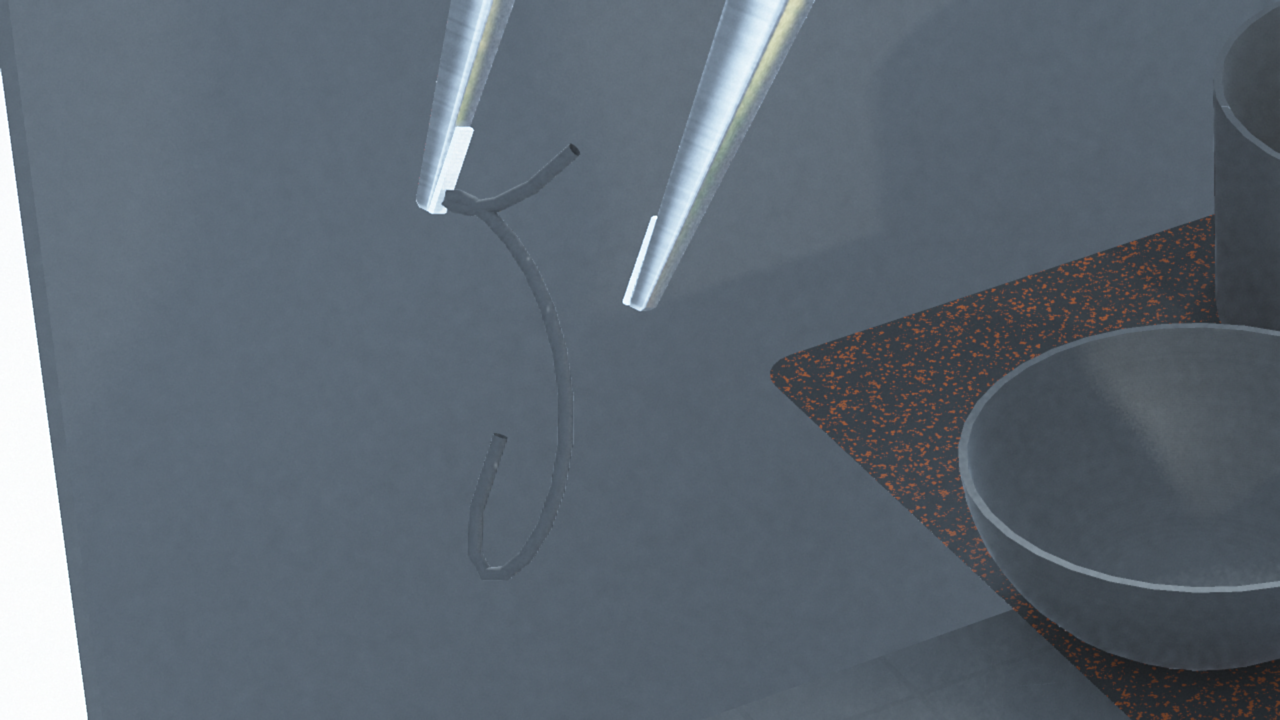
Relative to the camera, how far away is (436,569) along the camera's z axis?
6.608ft

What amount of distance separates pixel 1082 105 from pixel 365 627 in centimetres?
37.4

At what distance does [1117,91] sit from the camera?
2.069m

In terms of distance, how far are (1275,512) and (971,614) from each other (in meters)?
0.477

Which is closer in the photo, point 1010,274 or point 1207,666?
point 1207,666

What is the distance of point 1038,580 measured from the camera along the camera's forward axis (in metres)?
1.608

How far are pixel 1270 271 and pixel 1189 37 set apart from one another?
1.046 ft

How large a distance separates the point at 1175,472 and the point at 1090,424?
3.5 cm

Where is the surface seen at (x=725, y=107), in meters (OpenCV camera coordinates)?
(0.020, -0.060, 1.165)

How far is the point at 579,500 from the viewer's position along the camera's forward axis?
80.05 inches

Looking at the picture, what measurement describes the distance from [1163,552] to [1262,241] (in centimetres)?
13.8

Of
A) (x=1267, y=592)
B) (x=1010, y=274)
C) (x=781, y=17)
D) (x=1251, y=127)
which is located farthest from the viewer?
(x=1010, y=274)

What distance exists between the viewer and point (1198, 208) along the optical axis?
2122mm

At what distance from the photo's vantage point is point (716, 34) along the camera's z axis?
3.823 feet

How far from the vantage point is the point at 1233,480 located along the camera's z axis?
1.715 m

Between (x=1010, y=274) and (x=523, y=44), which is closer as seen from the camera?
(x=523, y=44)

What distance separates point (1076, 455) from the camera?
1711mm

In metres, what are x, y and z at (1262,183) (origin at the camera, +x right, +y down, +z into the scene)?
(0.224, -0.063, 1.757)

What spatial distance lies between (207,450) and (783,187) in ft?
0.867

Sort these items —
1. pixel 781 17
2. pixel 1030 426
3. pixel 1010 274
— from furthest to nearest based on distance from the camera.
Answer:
1. pixel 1010 274
2. pixel 1030 426
3. pixel 781 17

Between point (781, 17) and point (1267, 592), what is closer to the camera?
point (781, 17)

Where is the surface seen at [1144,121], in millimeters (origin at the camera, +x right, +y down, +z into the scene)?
(215, -102, 2084)

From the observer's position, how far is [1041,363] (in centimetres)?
169.9
